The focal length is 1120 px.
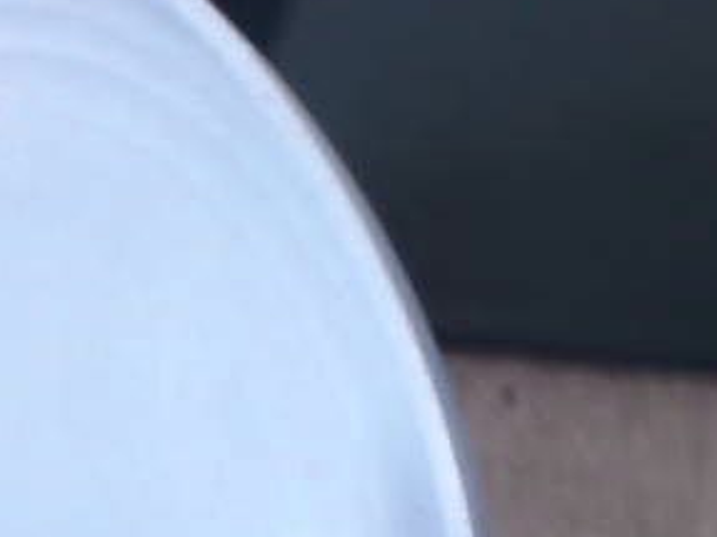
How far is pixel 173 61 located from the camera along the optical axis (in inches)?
5.93

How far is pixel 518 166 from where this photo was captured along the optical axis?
34.6 cm

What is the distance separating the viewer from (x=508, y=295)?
32.9 cm

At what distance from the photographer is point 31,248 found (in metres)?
0.17

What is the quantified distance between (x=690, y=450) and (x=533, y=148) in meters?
0.11

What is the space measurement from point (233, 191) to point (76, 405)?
48 millimetres

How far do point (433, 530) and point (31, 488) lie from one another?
7.6 centimetres

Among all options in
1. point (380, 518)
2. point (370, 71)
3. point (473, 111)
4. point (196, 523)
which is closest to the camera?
point (380, 518)

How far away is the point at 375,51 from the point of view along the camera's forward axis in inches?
15.27

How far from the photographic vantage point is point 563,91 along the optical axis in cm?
35.0

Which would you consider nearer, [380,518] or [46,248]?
[380,518]

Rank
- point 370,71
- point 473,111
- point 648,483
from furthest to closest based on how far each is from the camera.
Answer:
point 370,71 → point 473,111 → point 648,483

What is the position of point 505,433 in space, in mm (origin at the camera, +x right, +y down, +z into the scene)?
(42, 47, 316)

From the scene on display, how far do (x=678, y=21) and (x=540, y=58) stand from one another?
43 millimetres

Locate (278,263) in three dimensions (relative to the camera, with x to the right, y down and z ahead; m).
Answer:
(-0.010, -0.001, 0.147)

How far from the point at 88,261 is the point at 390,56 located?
231mm

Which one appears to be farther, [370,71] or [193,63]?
[370,71]

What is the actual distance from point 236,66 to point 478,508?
2.05 inches

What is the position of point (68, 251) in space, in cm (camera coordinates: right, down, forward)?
(-4.2, -0.2, 17.1)

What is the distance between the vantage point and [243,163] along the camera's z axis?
14.8 cm

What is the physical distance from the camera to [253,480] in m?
0.16

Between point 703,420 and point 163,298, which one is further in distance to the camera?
point 703,420

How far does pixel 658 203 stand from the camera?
322 millimetres
